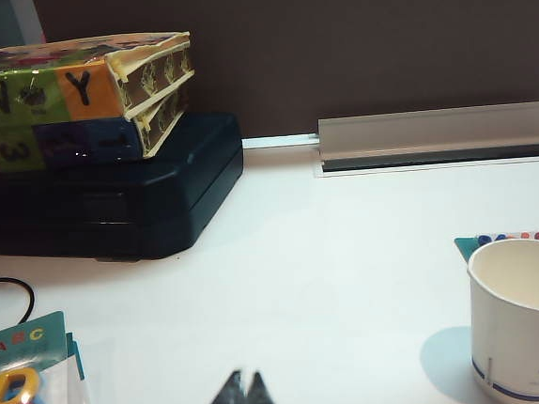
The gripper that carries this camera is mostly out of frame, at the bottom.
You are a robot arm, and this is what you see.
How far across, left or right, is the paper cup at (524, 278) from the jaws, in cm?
right: 16.0cm
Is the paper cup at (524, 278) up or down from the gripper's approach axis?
down
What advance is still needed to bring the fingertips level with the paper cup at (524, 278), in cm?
roughly 15.9cm
